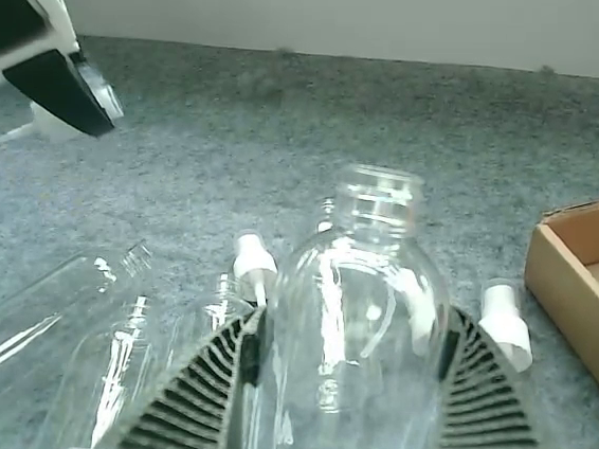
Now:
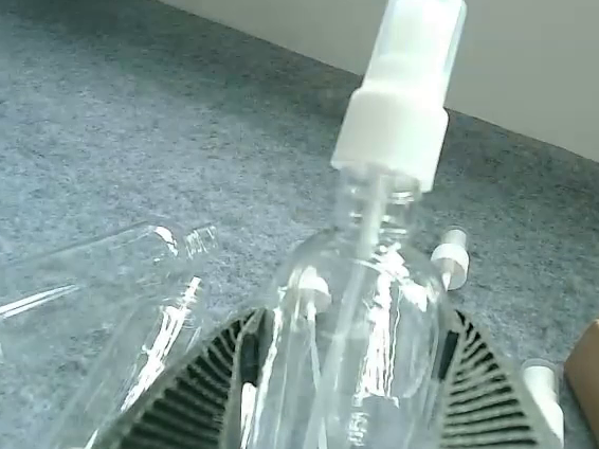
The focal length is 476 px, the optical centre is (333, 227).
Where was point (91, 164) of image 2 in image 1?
[23, 214]
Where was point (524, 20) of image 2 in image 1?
out of view
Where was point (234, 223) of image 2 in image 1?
[175, 232]
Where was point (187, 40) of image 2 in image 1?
[97, 64]
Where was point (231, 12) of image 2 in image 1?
[133, 23]
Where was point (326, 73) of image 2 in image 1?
[242, 57]
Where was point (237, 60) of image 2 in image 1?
[150, 70]
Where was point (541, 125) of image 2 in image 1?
[463, 49]
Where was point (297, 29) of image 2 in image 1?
[202, 21]
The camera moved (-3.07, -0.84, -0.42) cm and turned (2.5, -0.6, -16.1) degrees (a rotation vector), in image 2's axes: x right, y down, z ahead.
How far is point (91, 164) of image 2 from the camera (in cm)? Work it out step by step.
In image 1: (23, 214)
Lens distortion: small
Corrected for the turn = (23, 214) rotated by (-2.5, 0.6, 16.1) degrees = (44, 151)
Shift in x = 44 - 91 = -47 px
Pixels from centre = 44 - 333 = -289 px
Depth = (focal length * move right - pixels from centre * move ahead) / shift = (476 * (-3.07) - (-289) * (-0.42)) / (-47) = (-1461.32 - 121.38) / (-47) = -1582.7 / (-47) = 33.7 cm
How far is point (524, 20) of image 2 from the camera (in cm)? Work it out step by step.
In image 1: out of view, so can't triangulate
Estimated depth ≈ 39.0 cm
